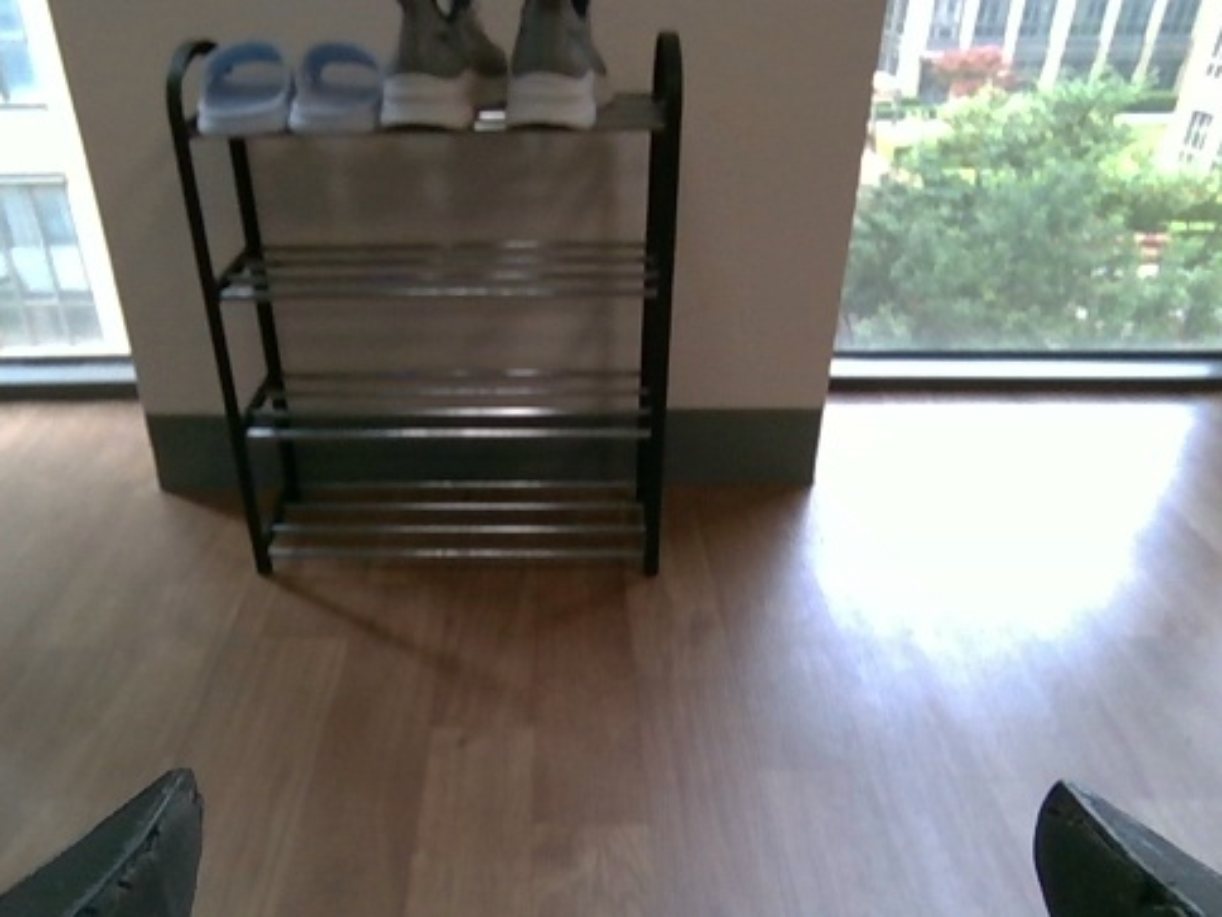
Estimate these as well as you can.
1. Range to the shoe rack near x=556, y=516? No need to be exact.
That's 134 cm.
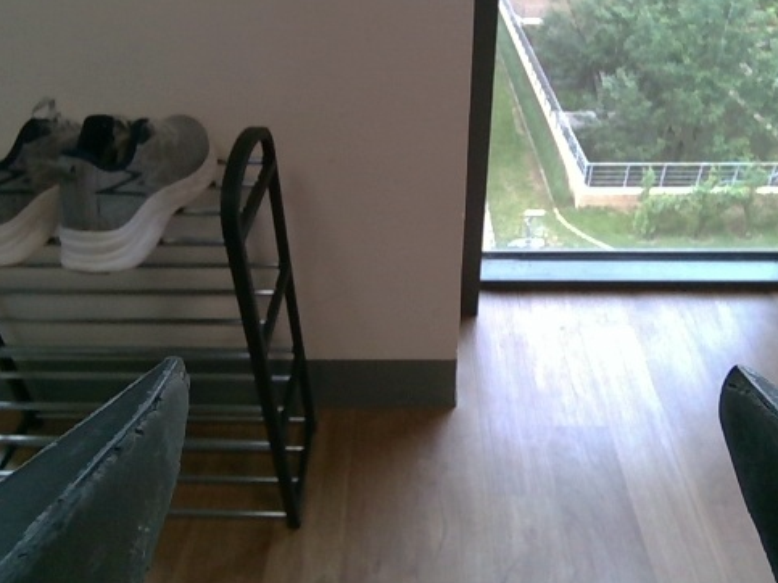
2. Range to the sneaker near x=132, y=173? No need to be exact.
That's 56 cm.
